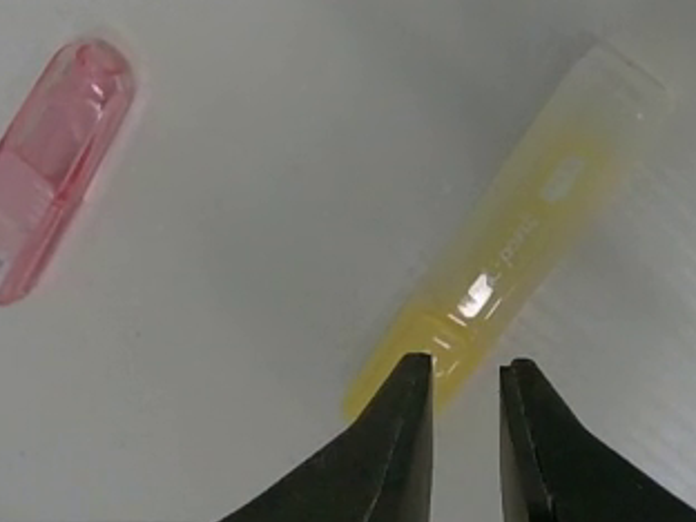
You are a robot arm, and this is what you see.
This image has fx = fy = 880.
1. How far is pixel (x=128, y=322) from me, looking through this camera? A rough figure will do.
Seen from the camera, pixel (x=128, y=322) lies at a depth of 27 cm.
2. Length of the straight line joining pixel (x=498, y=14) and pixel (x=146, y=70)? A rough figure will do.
Straight-line distance, pixel (x=498, y=14) to pixel (x=146, y=70): 9 cm.
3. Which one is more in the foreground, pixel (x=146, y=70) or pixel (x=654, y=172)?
Of pixel (x=146, y=70) and pixel (x=654, y=172), the shallower in depth is pixel (x=654, y=172).
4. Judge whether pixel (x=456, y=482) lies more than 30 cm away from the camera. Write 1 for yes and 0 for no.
0
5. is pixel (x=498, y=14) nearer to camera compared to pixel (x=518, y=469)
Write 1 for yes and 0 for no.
0
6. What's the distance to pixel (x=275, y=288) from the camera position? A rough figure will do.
Pixel (x=275, y=288) lies at roughly 24 cm from the camera.
